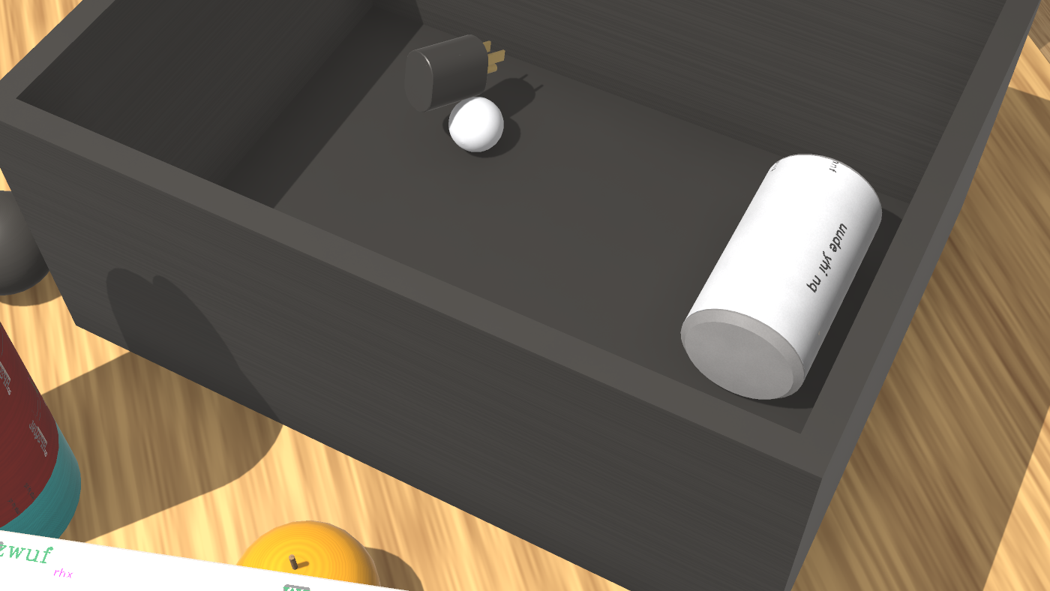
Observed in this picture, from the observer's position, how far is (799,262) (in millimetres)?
691

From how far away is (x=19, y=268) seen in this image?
735 mm

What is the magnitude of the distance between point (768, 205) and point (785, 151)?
104 millimetres

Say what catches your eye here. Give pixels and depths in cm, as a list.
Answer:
- plug (448, 72): 77.8 cm
- ball (475, 124): 79.7 cm

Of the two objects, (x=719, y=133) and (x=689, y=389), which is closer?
(x=689, y=389)

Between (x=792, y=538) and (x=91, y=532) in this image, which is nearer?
(x=792, y=538)

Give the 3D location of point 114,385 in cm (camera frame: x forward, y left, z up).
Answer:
(73.3, 21.6, -4.8)

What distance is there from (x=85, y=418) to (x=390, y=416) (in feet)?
0.596

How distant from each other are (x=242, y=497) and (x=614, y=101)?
32.9 centimetres

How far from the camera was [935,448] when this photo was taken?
70.6 centimetres

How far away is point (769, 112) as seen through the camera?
0.796m

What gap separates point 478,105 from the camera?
800 mm

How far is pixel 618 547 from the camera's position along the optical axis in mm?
633

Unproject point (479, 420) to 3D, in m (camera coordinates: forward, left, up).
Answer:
(0.605, 0.020, -0.054)

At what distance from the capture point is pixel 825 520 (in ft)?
2.240

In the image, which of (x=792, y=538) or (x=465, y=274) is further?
(x=465, y=274)

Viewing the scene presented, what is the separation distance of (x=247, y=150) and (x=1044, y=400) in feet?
1.530

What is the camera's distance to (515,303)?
75.8 centimetres
